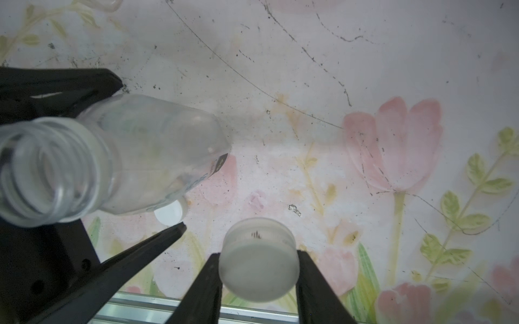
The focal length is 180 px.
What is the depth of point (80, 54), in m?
0.229
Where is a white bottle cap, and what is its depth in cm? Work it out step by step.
Location: (258, 266)
Edges: (219, 259), (298, 259)
Size in pixels = 298 − 219 = 79 px
Physical size ≈ 3.6 cm
Distance = focal length × physical size ÷ size in pixels = 180 × 3.6 ÷ 79 = 8.2 cm
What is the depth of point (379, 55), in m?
0.194
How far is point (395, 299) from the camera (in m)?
0.226
